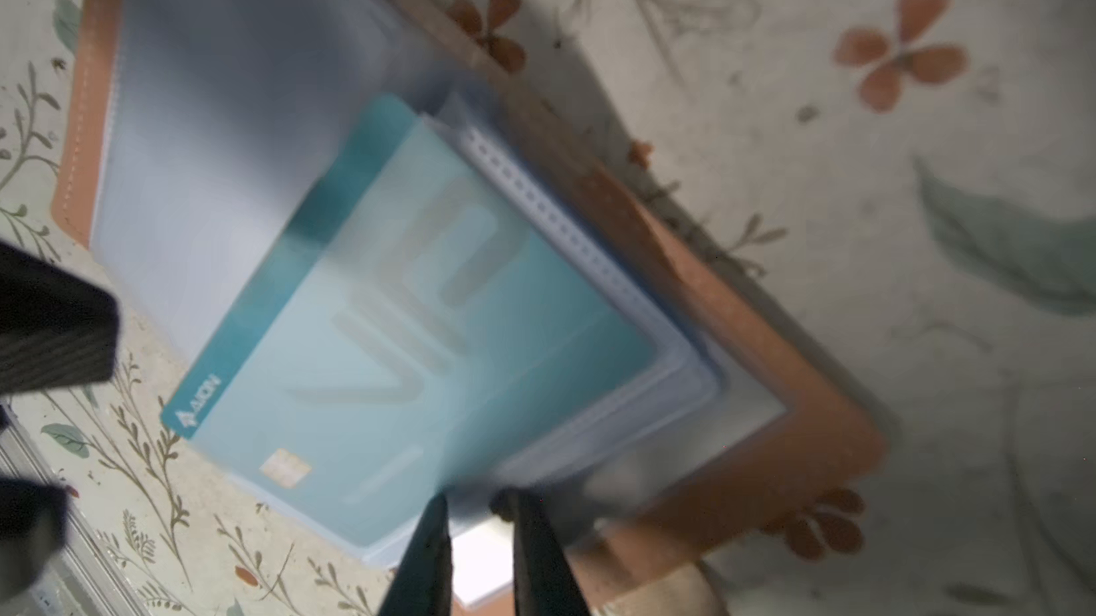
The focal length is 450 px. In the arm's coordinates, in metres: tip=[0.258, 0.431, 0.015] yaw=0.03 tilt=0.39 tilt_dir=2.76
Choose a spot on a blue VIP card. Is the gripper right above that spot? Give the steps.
Blue VIP card: pixel (413, 339)
Going straight down, the gripper lands at: (491, 525)
Gap right in the picture: about -0.011 m
Gap up in the picture: about 0.043 m
Picture right, in the arm's axes = (cos(yaw), sin(yaw)) = (cos(0.03), sin(0.03)) = (1.000, 0.030)
Picture up, in the arm's axes = (-sin(yaw), cos(yaw)) = (-0.030, 1.000)
Move = gap right * picture right + gap up * picture up = -0.011 * (1.000, 0.030) + 0.043 * (-0.030, 1.000) = (-0.012, 0.043) m
Target = tip + move = (0.258, 0.431) + (-0.012, 0.043) = (0.246, 0.474) m
Length of the move = sqrt((-0.012)^2 + 0.043^2) = 0.045 m
Lined up (within 0.02 m)? 0.045 >= 0.02, so no
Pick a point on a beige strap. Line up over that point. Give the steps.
Beige strap: pixel (674, 614)
Going straight down, the gripper lands at: (491, 525)
Gap right in the picture: about 0.038 m
Gap up in the picture: about -0.008 m
Picture right, in the arm's axes = (cos(yaw), sin(yaw)) = (cos(0.03), sin(0.03)) = (1.000, 0.030)
Picture up, in the arm's axes = (-sin(yaw), cos(yaw)) = (-0.030, 1.000)
Move = gap right * picture right + gap up * picture up = 0.038 * (1.000, 0.030) + (-0.008) * (-0.030, 1.000) = (0.038, -0.007) m
Target = tip + move = (0.258, 0.431) + (0.038, -0.007) = (0.296, 0.424) m
Length of the move = sqrt(0.038^2 + (-0.007)^2) = 0.039 m
Lined up to begin with (within 0.02 m)? 0.039 >= 0.02, so no
